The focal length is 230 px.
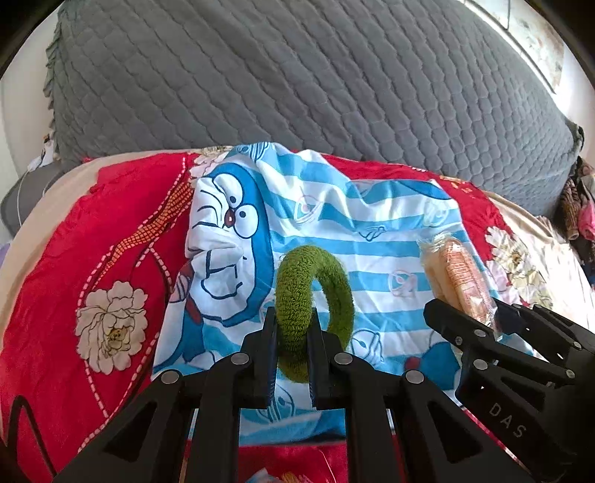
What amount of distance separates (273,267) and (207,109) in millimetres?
353

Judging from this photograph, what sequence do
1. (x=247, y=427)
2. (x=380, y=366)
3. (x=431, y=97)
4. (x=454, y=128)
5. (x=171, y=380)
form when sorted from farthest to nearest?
(x=454, y=128) > (x=431, y=97) > (x=380, y=366) > (x=247, y=427) > (x=171, y=380)

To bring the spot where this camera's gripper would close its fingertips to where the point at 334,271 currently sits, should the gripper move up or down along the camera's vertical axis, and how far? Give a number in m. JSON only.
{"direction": "up", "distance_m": 0.024}

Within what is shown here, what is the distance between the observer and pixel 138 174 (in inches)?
10.82

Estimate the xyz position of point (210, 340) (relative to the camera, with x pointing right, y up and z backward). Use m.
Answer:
(-0.064, -0.065, -0.159)

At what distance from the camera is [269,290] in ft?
0.68

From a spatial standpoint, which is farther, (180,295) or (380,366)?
(380,366)

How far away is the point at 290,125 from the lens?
0.40 meters

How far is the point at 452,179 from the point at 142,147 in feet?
2.22

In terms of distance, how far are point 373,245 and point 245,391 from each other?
22.6cm

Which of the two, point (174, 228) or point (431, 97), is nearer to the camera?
point (174, 228)

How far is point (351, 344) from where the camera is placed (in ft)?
0.58

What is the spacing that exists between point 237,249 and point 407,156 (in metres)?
0.48

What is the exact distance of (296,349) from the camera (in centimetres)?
9.8

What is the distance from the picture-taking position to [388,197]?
224 millimetres

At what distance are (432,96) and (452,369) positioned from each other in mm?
530

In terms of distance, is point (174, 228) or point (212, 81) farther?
point (212, 81)

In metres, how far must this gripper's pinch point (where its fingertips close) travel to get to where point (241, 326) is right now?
0.07

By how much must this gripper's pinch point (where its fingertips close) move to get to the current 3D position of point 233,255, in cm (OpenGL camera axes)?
(-4.4, 3.4, -3.5)

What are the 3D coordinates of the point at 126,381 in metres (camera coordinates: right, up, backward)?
(-0.138, -0.105, -0.130)

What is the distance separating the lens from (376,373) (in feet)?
0.23

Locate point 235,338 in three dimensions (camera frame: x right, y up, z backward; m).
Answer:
(-0.048, -0.068, -0.174)

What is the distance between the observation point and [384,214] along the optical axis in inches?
8.95

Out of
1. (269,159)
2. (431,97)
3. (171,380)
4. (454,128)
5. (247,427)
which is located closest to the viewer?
(171,380)

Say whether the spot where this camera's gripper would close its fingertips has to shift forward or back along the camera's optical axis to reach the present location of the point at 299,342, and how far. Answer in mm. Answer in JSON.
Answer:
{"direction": "back", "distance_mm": 33}

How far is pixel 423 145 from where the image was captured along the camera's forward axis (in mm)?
437

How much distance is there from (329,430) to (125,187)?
1.207 feet
